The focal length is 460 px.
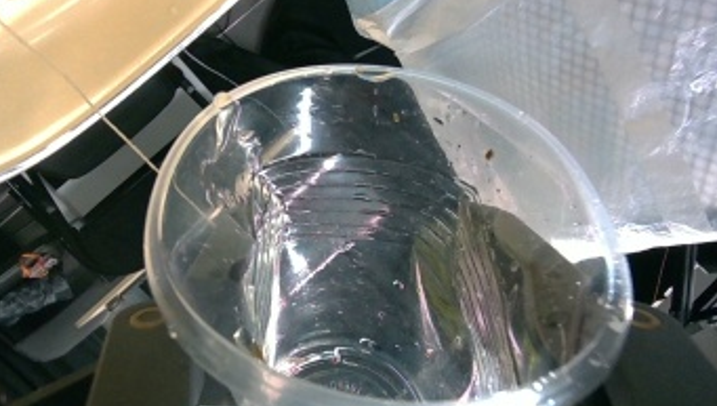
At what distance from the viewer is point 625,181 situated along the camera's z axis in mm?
148

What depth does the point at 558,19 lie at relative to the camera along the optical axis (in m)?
0.127

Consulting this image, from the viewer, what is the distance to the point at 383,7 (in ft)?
0.522

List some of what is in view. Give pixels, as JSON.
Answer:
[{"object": "cup", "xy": [383, 259]}, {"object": "cream bowl", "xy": [36, 49]}]

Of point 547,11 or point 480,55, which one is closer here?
point 547,11

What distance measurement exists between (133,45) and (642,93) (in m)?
0.142

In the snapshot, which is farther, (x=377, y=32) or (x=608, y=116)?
(x=377, y=32)

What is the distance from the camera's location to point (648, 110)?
0.423ft

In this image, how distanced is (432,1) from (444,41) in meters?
0.014

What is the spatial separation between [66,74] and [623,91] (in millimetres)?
153

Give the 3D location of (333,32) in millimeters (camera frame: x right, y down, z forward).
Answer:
(-116, -770, 2061)

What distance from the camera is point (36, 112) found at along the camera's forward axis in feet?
0.383

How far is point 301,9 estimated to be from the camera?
219.8cm

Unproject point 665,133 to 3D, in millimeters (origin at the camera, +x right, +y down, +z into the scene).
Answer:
(83, -19, 130)

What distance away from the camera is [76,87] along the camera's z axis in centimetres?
12.2

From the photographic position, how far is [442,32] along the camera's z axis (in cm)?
15.2

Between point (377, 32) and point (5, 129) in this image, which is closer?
point (5, 129)
